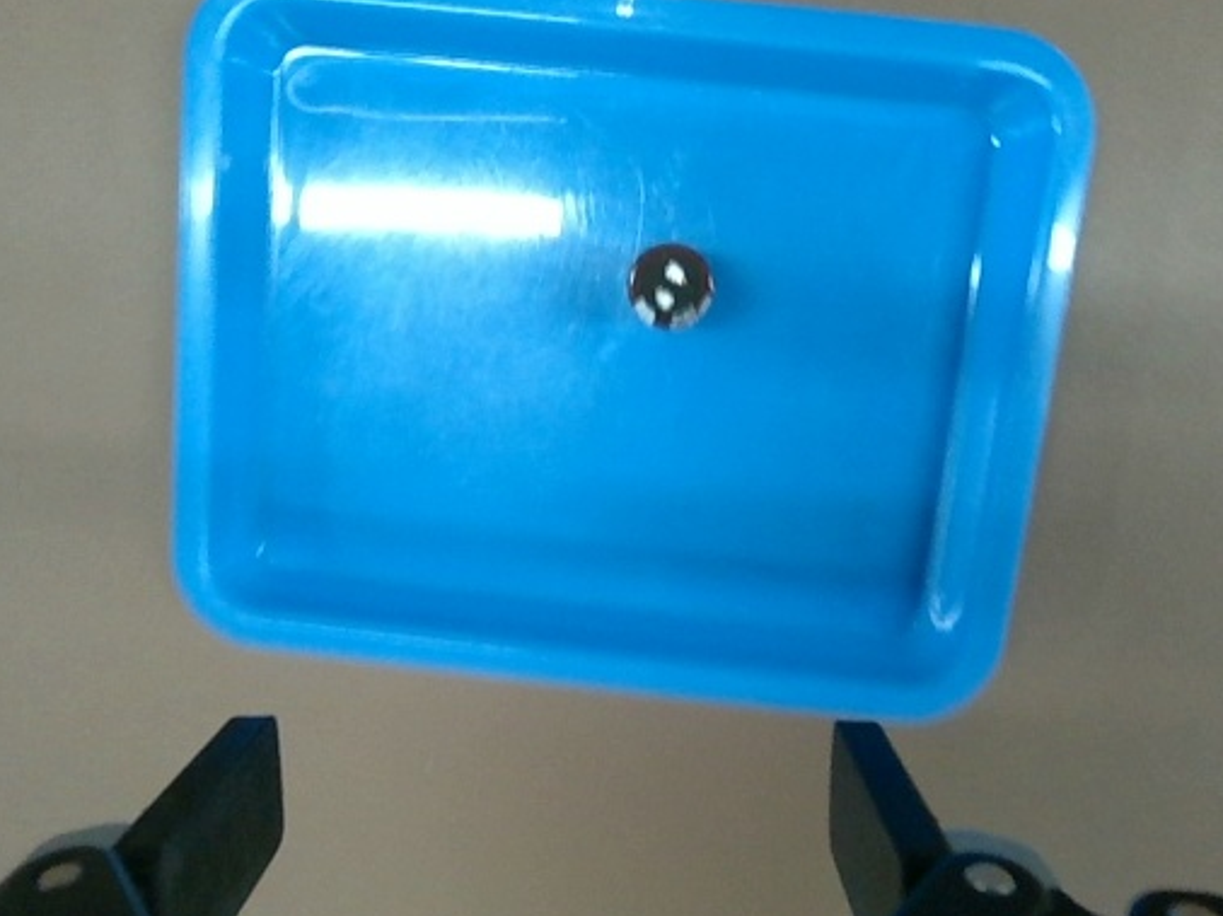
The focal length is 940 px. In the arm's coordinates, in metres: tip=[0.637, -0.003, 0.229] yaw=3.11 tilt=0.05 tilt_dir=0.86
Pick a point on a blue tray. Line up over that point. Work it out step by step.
Blue tray: pixel (453, 458)
Where the gripper would land: (608, 496)
Offset right in the picture ≈ -0.065 m
Offset up in the picture ≈ 0.017 m
Picture right, in the arm's axes = (cos(yaw), sin(yaw)) = (cos(3.11), sin(3.11)) = (-1.000, 0.032)
Picture up, in the arm's axes = (-sin(yaw), cos(yaw)) = (-0.032, -1.000)
Move = offset right × picture right + offset up × picture up = -0.065 × (-1.000, 0.032) + 0.017 × (-0.032, -1.000) = (0.064, -0.019) m
New position = tip + move = (0.637, -0.003) + (0.064, -0.019) = (0.701, -0.022) m
Distance to move = √(0.064² + (-0.019)²) = 0.067 m
Lined up before the move (within 0.02 m)? 0.067 ≥ 0.02, so no
